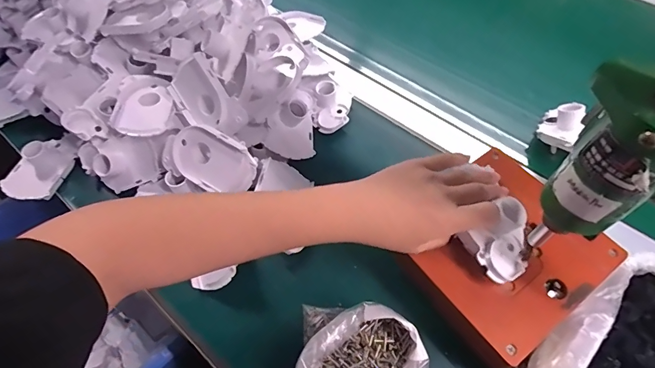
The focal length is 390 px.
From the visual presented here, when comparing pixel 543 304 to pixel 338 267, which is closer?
pixel 543 304

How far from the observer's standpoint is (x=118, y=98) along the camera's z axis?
1.497 feet

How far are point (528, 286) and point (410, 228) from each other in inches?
4.61

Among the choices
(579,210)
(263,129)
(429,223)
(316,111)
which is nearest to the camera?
(579,210)

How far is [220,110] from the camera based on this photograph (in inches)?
16.94

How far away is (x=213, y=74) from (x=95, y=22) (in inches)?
7.78

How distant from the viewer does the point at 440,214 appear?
1.017ft

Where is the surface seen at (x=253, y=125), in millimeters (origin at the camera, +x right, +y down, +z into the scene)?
(-85, -67, 451)

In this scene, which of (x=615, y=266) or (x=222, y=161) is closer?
(x=615, y=266)

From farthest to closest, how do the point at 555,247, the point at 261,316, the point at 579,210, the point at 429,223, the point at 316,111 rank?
the point at 316,111, the point at 261,316, the point at 555,247, the point at 429,223, the point at 579,210

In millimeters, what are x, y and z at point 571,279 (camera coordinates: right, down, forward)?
(208, 82, 335)

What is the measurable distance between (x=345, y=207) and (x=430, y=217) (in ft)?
0.223

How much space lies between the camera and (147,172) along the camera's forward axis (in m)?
0.455

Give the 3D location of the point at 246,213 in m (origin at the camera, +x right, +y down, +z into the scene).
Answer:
(-0.062, 0.023, 0.304)

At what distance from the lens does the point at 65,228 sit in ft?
0.921

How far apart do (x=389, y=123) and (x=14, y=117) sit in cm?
49.9

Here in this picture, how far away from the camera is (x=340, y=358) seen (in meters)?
0.336

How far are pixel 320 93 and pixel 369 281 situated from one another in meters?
0.245

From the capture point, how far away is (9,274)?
0.769ft

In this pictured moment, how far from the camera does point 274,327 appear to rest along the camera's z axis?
15.65 inches

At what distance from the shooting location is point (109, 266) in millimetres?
276

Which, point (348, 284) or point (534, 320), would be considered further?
point (348, 284)

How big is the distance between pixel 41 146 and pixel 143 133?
0.150 m
